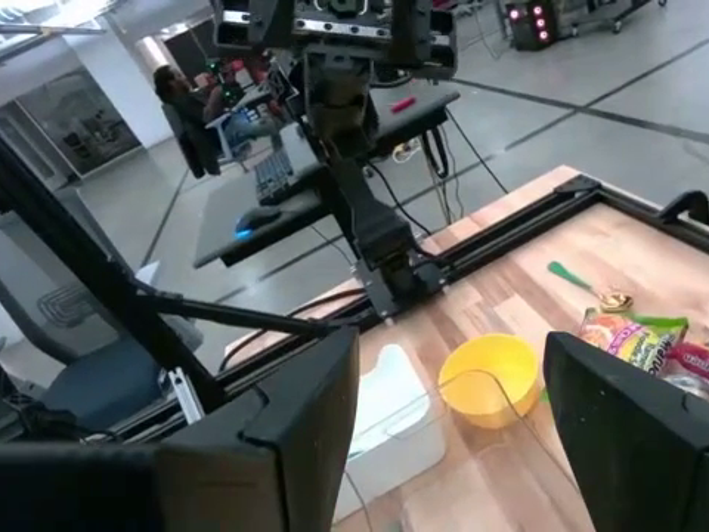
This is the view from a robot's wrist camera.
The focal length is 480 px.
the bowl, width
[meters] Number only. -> 0.115
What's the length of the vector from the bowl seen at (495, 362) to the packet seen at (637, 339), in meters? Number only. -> 0.164
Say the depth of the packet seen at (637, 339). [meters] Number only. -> 0.518
